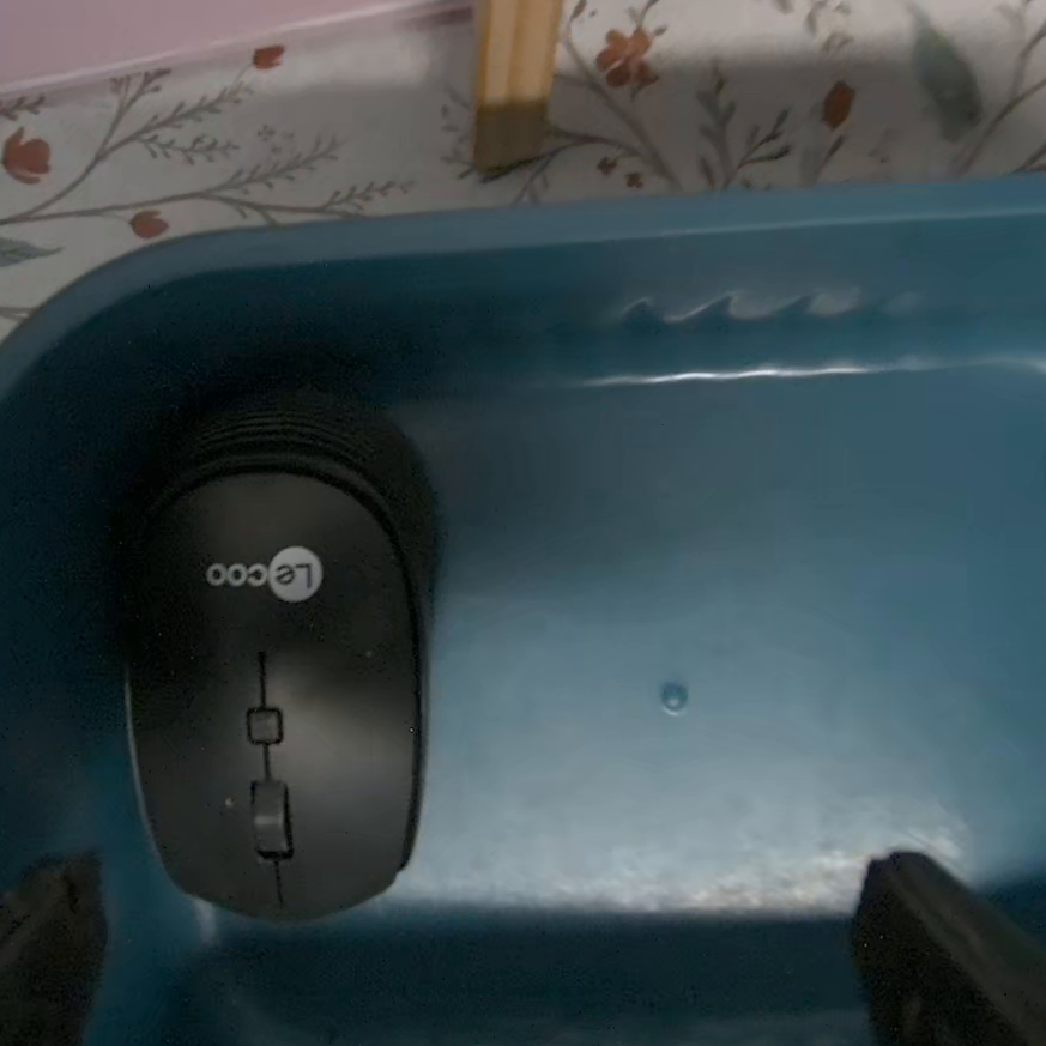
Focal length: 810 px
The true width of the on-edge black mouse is 0.05 meters.
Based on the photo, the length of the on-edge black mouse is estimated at 0.09 meters.
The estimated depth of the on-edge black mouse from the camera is 0.14 meters.
